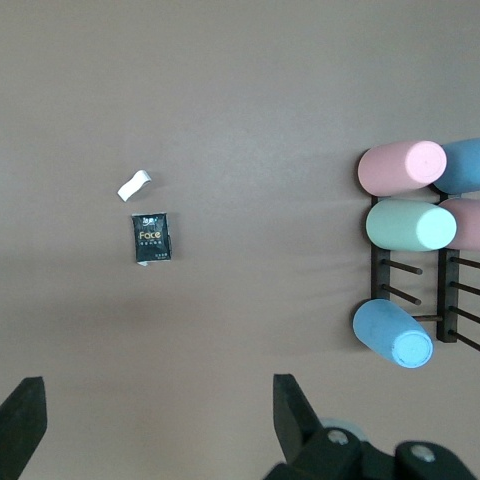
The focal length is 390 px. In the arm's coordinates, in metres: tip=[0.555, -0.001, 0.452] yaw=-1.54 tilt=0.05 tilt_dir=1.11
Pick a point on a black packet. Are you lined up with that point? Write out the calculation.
Black packet: at (150, 232)
Where the gripper would land: (188, 252)
Error right in the picture ≈ -0.057 m
Error up in the picture ≈ 0.035 m
Picture right, in the arm's axes = (cos(yaw), sin(yaw)) = (cos(-1.54), sin(-1.54)) = (0.031, -1.000)
Picture up, in the arm's axes = (-sin(yaw), cos(yaw)) = (1.000, 0.031)
Move = error right · picture right + error up · picture up = -0.057 · (0.031, -1.000) + 0.035 · (1.000, 0.031) = (0.033, 0.058) m
Goal = tip + move = (0.555, -0.001) + (0.033, 0.058) = (0.588, 0.057) m
Distance to move = √(0.033² + 0.058²) = 0.067 m
Lined up (within 0.02 m)? 0.067 ≥ 0.02, so no
